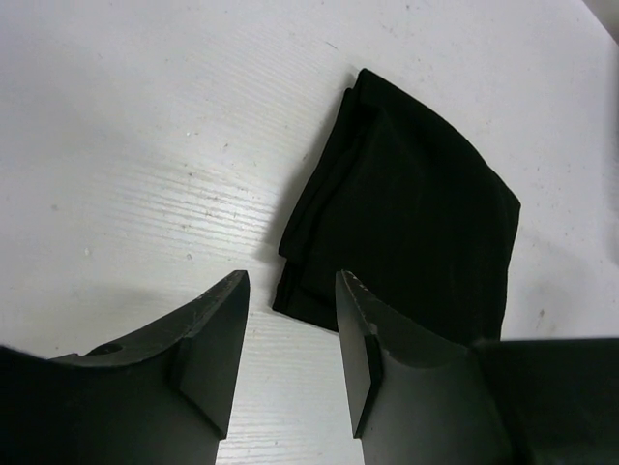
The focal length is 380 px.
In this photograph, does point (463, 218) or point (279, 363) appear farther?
point (463, 218)

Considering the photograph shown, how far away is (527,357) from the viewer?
1.29 inches

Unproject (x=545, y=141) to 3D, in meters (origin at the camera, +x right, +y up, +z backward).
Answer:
(0.282, 0.111, -0.432)

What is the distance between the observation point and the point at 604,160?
1.706 feet

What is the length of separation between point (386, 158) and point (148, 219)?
0.538 ft

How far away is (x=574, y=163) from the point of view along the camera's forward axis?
46.9 centimetres

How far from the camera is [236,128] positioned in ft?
0.743

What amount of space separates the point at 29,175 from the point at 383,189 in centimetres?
21.0

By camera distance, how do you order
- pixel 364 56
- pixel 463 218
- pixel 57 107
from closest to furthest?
pixel 57 107, pixel 364 56, pixel 463 218

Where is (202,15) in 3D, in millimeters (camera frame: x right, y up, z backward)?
(-58, 130, -218)

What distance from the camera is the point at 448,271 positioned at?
0.318 m

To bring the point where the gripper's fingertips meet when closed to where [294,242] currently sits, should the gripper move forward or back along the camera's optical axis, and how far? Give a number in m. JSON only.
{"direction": "forward", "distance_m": 0.085}

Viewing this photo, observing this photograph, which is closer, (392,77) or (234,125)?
(234,125)

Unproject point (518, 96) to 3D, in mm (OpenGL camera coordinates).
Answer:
(234, 153, -404)

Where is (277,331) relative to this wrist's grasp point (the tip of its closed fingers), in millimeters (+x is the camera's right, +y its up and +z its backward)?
(-11, -42, -86)

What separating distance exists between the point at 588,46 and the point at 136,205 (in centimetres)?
61.6

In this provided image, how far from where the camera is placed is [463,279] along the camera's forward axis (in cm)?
32.8

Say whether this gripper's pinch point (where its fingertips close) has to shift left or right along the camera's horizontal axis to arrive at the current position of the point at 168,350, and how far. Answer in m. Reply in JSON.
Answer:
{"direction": "left", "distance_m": 0.022}

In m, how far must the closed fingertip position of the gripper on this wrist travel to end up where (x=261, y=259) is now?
0.085

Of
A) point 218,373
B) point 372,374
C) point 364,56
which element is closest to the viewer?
point 372,374

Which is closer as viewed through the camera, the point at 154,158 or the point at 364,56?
the point at 154,158

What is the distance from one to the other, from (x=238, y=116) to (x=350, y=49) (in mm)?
111

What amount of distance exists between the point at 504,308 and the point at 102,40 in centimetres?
36.8

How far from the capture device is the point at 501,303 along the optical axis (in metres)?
0.344

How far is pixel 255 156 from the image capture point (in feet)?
0.763

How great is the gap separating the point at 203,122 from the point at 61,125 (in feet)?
0.232

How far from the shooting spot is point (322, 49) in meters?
0.263
